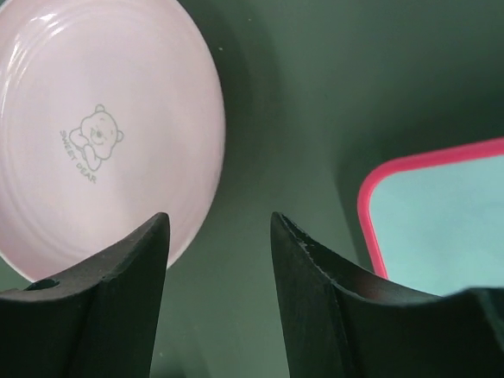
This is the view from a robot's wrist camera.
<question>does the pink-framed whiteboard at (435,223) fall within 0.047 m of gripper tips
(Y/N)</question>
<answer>N</answer>
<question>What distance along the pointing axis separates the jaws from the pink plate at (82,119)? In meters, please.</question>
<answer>Roughly 0.089 m ahead of the tips.</answer>
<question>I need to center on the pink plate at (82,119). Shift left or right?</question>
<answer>Should be left.</answer>
